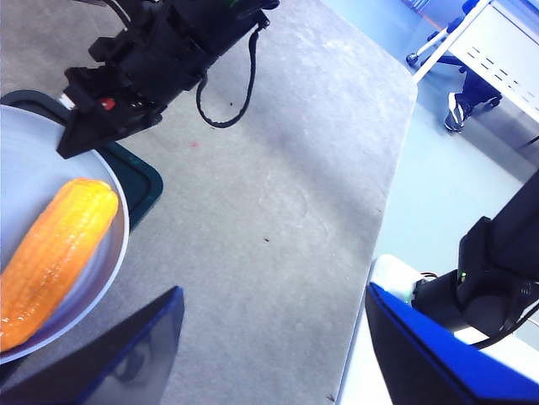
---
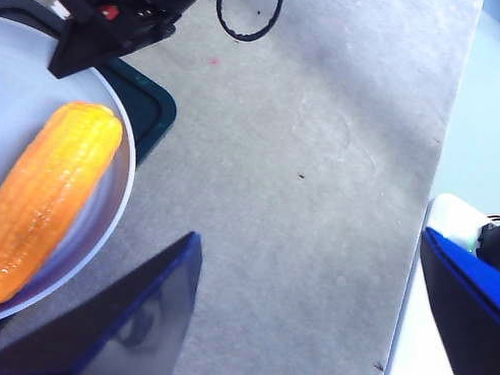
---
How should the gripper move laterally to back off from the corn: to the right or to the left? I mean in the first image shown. Right.
